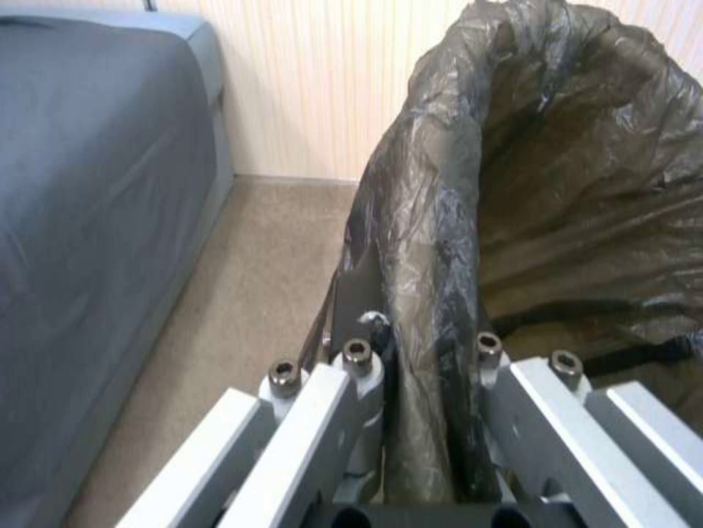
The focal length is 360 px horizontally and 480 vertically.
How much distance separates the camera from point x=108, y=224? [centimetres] 42.2 centimetres.
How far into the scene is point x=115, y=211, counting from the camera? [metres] 0.431 metres.
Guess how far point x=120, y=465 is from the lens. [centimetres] 48.8 centimetres.
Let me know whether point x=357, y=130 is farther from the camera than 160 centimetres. No.
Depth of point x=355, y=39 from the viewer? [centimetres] 70.7 centimetres.
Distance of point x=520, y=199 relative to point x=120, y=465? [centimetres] 54.6 centimetres.
